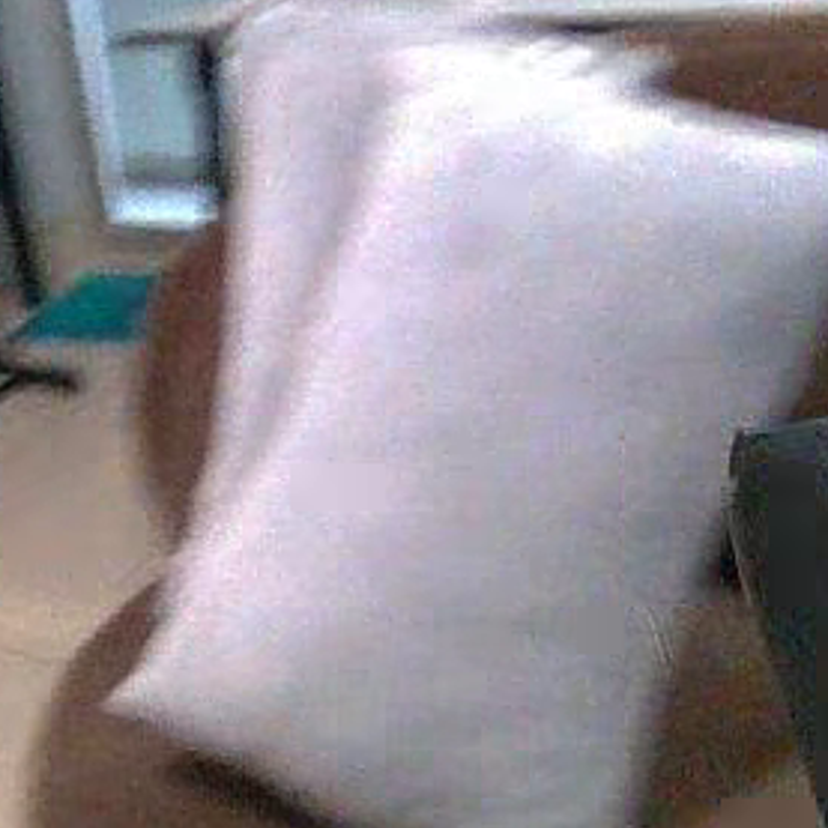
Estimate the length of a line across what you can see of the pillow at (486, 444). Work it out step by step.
Actual span: about 22.9 cm
Edge pixels: (294, 365), (714, 538)
Span in the image = sqrt((714 - 294)^2 + (538 - 365)^2) = 454 px
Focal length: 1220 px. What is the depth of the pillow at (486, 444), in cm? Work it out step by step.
Distance from the camera = focal length * actual span / span in the image = 1220 * 22.9 / 454 = 61.5 cm
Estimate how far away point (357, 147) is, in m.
0.725
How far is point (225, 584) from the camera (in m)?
0.638
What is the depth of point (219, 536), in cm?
73.8
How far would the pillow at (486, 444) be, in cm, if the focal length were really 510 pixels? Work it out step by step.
Distance from the camera = focal length * actual span / span in the image = 510 * 22.9 / 454 = 25.7 cm
